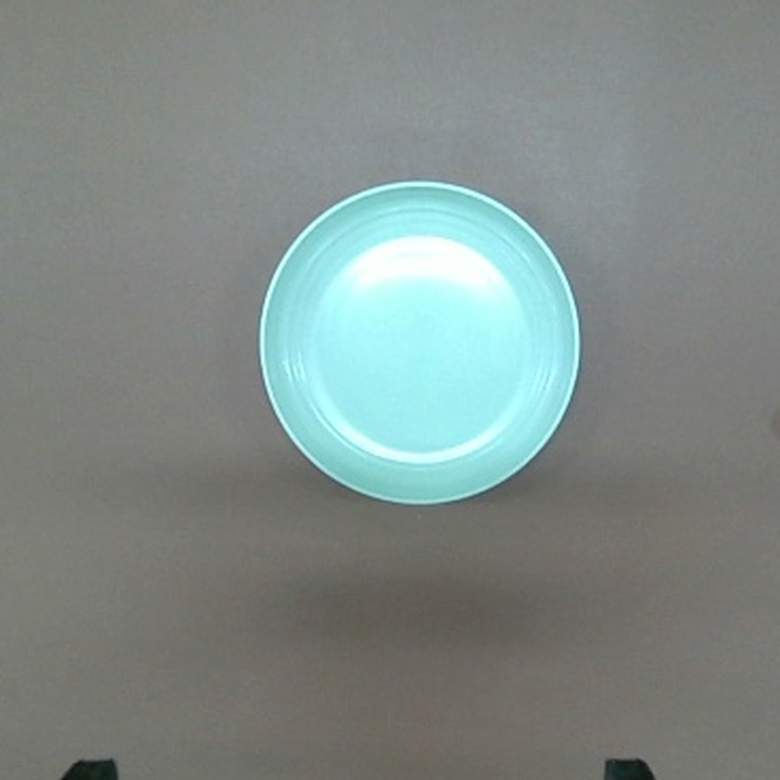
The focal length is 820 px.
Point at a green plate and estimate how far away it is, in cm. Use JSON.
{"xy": [420, 321], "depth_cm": 52.4}
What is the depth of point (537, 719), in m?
0.58
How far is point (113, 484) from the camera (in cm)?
55.6
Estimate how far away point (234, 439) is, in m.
0.55
